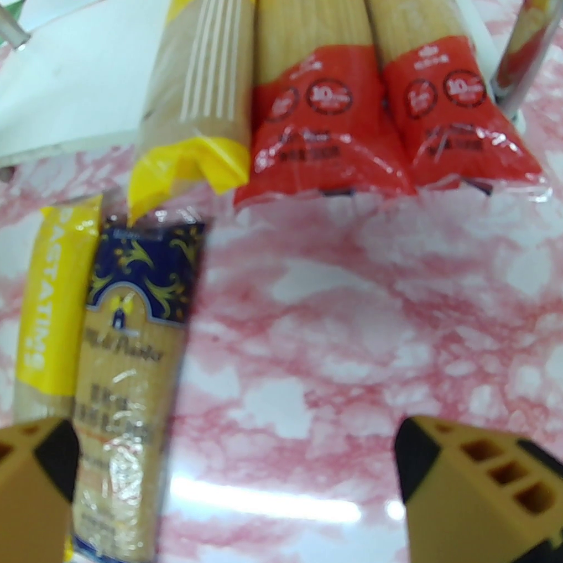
Taking error as where the robot ended minus where it should be, in image x increasing rightward: if it should be at the yellow spaghetti pack near (196, 123) but ended at the red pack near (326, 134), is the error positive or negative?
Positive

Is it false that the yellow spaghetti pack near (196, 123) sits right of the photo's centre?
Yes

